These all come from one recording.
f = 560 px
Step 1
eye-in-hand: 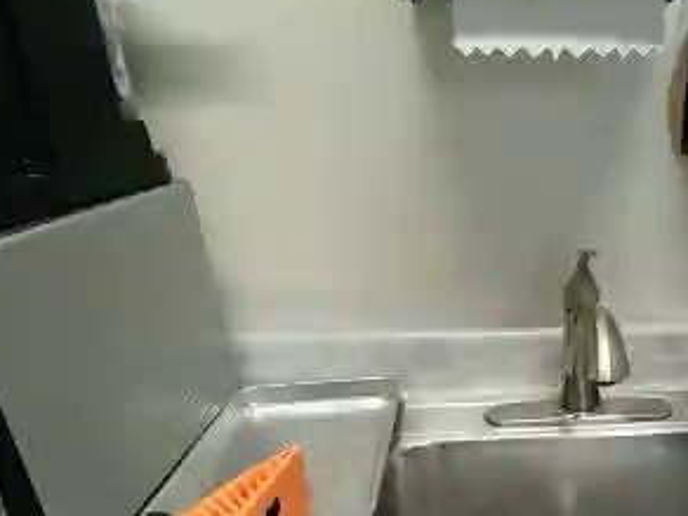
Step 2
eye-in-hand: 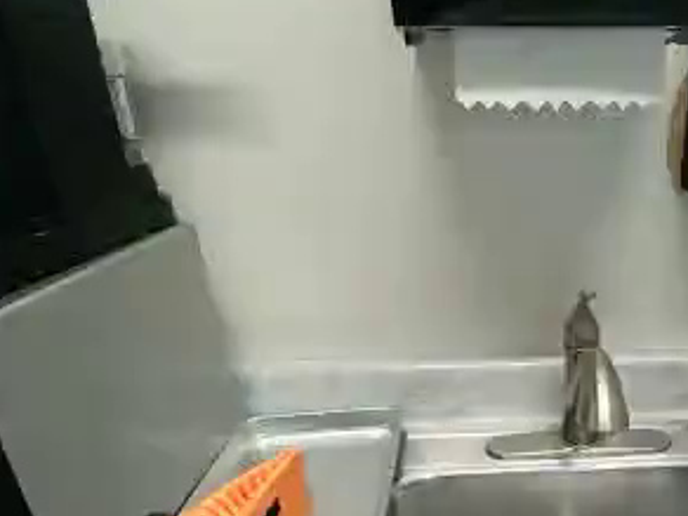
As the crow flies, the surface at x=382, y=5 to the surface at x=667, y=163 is 15.9 inches.
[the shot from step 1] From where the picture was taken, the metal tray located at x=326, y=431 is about 30.1 inches away.
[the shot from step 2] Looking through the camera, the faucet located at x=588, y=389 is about 20.1 inches away.
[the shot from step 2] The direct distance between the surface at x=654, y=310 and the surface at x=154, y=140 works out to 27.7 inches.
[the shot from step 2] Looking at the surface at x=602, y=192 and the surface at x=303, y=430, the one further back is the surface at x=303, y=430.
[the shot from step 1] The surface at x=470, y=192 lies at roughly 30.2 inches from the camera.
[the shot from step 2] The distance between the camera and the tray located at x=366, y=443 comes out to 31.3 inches.
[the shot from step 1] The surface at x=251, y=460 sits 29.3 inches from the camera.
